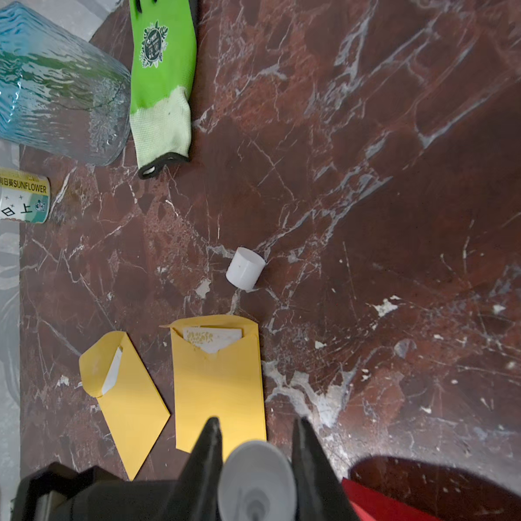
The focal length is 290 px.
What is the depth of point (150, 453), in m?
0.311
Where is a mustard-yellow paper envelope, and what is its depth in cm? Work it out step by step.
Location: (133, 407)
Edge pixels: (97, 342), (151, 449)
Size in the image = sqrt((151 - 97)^2 + (449 - 342)^2) = 120 px
Physical size: about 12.8 cm
Depth = focal length * physical size / size in the image = 290 * 12.8 / 120 = 30.9 cm
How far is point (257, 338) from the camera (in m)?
0.229
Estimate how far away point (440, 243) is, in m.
0.160
